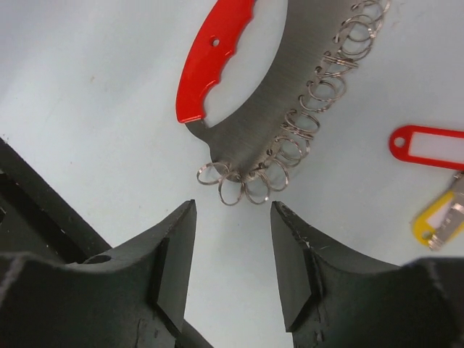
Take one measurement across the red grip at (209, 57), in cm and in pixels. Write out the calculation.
Actual size ~ 2.7 cm
Edges: (190, 48), (224, 64)
Apparent size = sqrt((224 - 190)**2 + (64 - 48)**2) = 38 px
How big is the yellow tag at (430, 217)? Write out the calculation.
Actual size ~ 3.3 cm
Edges: (417, 239), (448, 191)
Apparent size = sqrt((448 - 417)**2 + (239 - 191)**2) = 57 px
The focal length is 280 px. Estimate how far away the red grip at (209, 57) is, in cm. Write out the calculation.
Depth = focal length * actual size / apparent size = 280 * 2.7 / 38 = 19.9 cm
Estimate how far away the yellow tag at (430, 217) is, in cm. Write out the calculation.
Depth = focal length * actual size / apparent size = 280 * 3.3 / 57 = 16.2 cm
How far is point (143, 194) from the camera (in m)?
0.217
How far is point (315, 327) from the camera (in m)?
0.072
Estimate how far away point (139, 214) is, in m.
0.219
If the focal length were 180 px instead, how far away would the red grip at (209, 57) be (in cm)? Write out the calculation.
Depth = focal length * actual size / apparent size = 180 * 2.7 / 38 = 12.8 cm
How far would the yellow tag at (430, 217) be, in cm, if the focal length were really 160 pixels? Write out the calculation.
Depth = focal length * actual size / apparent size = 160 * 3.3 / 57 = 9.3 cm
